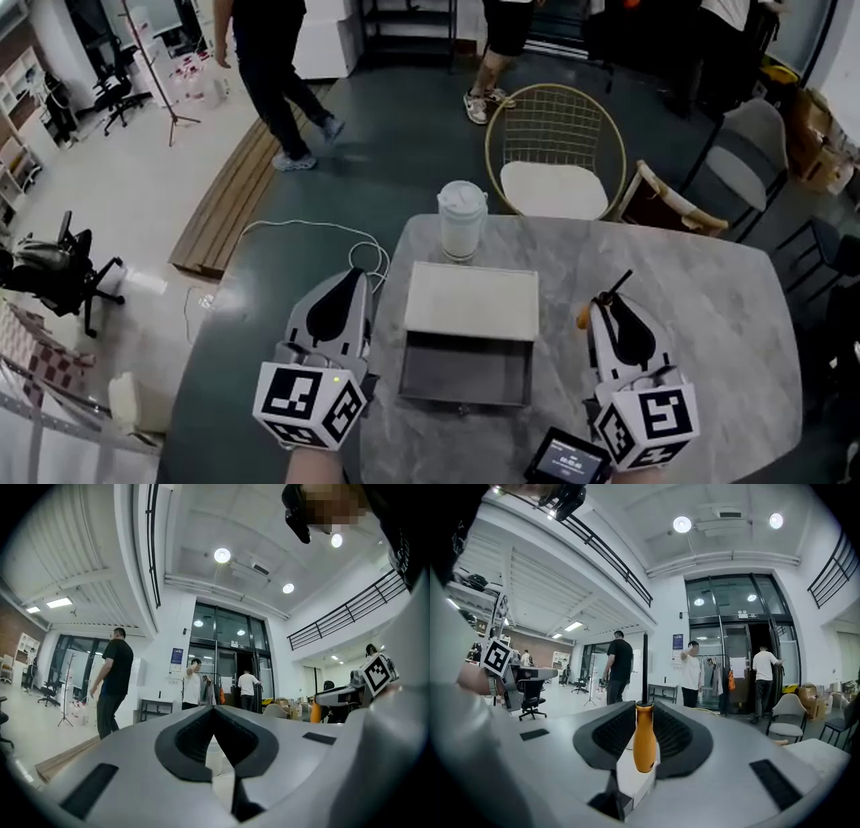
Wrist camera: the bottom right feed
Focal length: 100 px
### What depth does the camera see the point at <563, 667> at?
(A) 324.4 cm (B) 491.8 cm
(B) 491.8 cm

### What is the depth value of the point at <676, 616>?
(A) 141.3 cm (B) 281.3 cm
(B) 281.3 cm

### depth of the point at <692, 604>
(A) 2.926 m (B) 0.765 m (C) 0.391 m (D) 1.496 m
(A) 2.926 m

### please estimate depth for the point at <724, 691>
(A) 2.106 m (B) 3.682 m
(A) 2.106 m

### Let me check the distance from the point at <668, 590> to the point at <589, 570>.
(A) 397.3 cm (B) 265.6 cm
(B) 265.6 cm

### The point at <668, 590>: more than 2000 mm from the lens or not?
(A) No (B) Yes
(B) Yes

